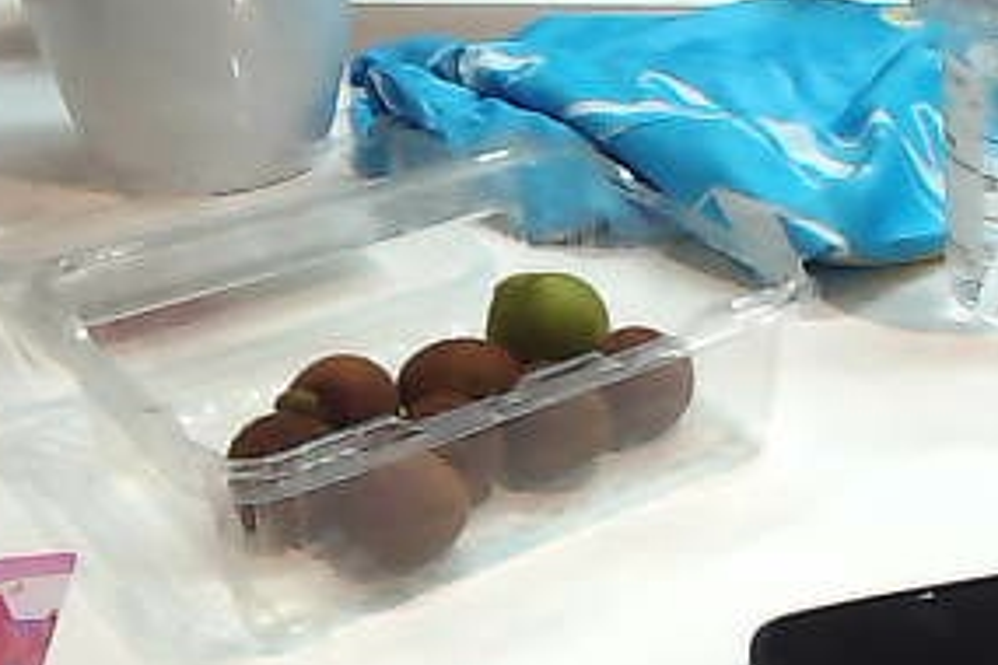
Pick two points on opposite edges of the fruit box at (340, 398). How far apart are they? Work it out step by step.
True size ≈ 21.9 cm
Opposite edges: (1, 463), (785, 314)
Size in the image = √((785 − 1)² + (463 − 314)²) = 798 px
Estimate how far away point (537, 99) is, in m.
0.597
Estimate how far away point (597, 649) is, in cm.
36.8
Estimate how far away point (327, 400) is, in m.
0.418
